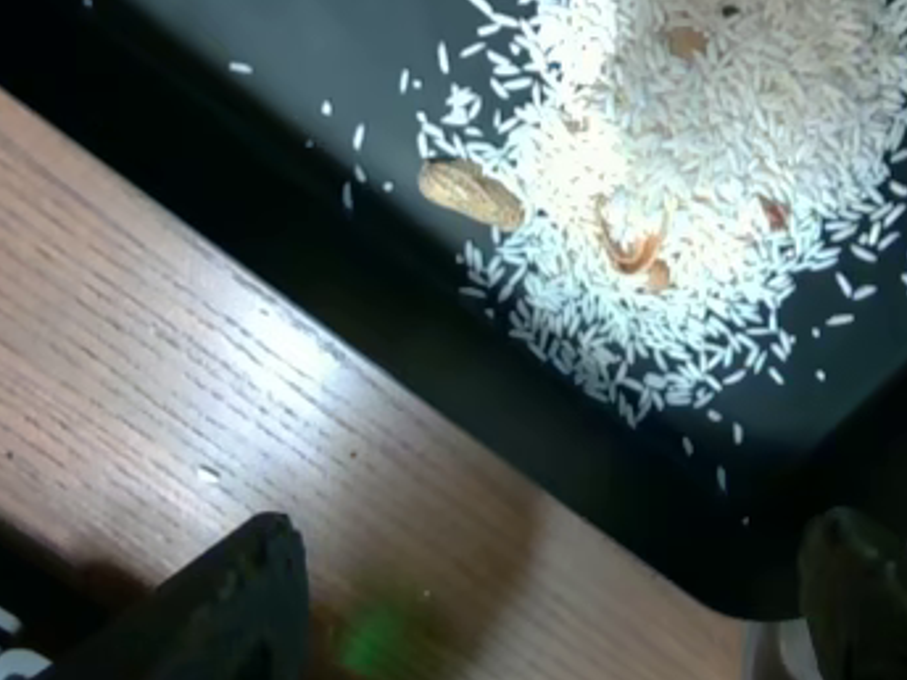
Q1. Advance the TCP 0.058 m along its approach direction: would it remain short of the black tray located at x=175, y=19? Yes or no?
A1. Yes.

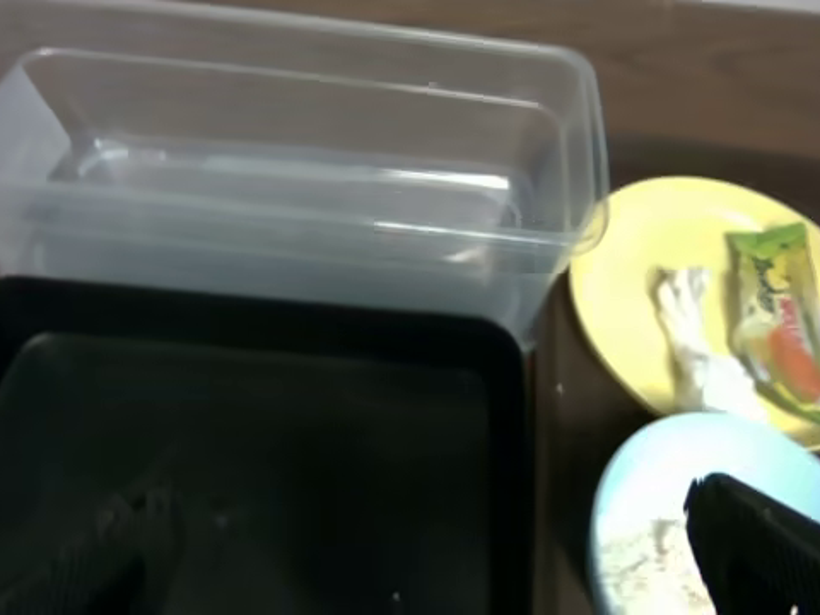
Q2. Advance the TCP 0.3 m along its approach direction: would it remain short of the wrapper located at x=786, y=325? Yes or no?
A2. No.

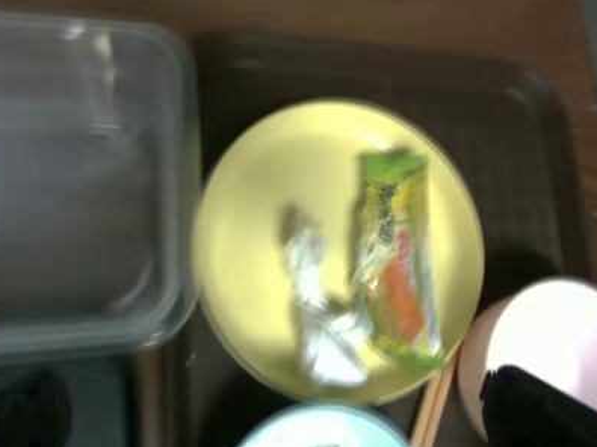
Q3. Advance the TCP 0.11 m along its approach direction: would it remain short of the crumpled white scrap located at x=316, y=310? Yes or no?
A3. Yes.

